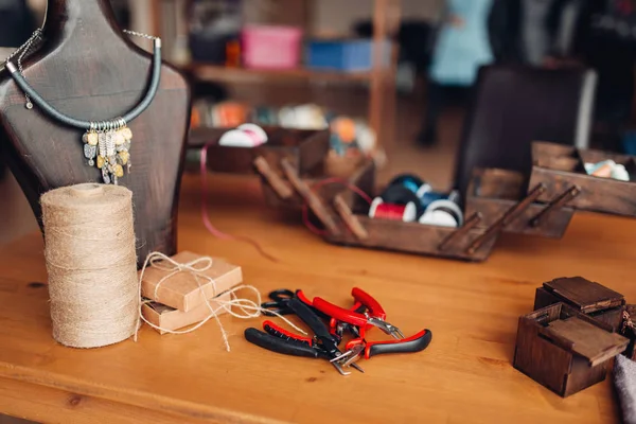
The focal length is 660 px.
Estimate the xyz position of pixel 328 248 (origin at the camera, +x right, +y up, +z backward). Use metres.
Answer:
(0.02, -0.07, -1.29)

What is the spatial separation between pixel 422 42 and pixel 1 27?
15.0ft

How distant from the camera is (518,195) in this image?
1.35 metres

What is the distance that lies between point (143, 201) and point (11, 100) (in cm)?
26

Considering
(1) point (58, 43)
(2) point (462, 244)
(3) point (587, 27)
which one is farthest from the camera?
(3) point (587, 27)

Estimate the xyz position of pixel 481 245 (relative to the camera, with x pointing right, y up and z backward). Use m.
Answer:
(0.30, -0.06, -1.20)

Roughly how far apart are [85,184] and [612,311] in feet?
2.40

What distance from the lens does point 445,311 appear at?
103cm

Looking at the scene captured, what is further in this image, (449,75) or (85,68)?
(449,75)

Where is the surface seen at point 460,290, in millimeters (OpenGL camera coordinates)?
(237, -131, -1102)

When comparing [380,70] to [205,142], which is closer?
[205,142]

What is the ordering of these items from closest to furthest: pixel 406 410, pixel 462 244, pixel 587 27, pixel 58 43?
pixel 406 410 < pixel 58 43 < pixel 462 244 < pixel 587 27

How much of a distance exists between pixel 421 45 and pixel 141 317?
6538 millimetres

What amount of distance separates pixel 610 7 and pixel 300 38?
2362mm

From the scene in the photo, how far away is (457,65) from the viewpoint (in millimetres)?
4891

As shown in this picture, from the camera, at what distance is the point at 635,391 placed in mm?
781

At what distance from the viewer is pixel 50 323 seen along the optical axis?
983 millimetres

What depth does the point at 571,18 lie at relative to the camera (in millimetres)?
5039

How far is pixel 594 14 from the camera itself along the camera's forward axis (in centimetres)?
474

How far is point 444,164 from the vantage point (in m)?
4.93

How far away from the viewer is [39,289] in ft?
3.60

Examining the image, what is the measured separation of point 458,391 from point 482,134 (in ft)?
3.89

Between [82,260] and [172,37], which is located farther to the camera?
[172,37]
